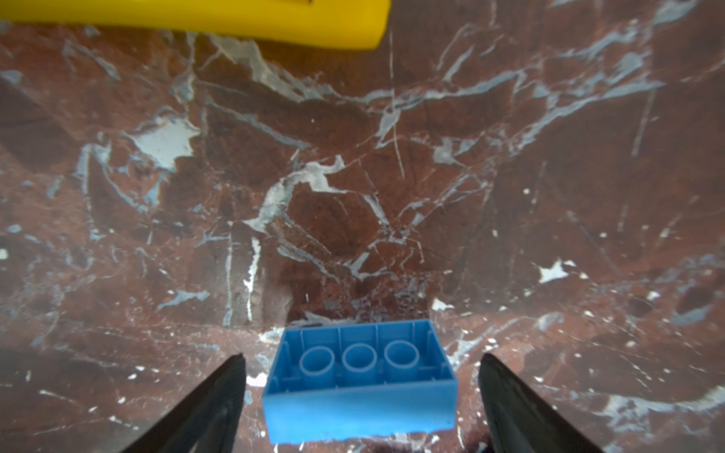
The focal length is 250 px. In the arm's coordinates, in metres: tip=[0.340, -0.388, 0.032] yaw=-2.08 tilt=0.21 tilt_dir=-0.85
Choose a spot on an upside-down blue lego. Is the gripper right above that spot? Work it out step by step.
Upside-down blue lego: at (359, 376)
Where the gripper would land: (358, 372)
Error right in the image ≈ 0.000 m
Error up in the image ≈ 0.004 m
Image right, in the arm's axes = (cos(yaw), sin(yaw)) = (cos(-2.08), sin(-2.08)) = (-0.487, -0.873)
Image up, in the arm's axes = (-sin(yaw), cos(yaw)) = (0.873, -0.487)
Move = error right × image right + error up × image up = 0.000 × (-0.487, -0.873) + 0.004 × (0.873, -0.487) = (0.003, -0.002) m
Goal = tip + move = (0.340, -0.388) + (0.003, -0.002) = (0.343, -0.390) m
Distance to move = √(0.003² + (-0.002)²) = 0.004 m
Lined up (within 0.02 m)? 0.004 < 0.02, so yes
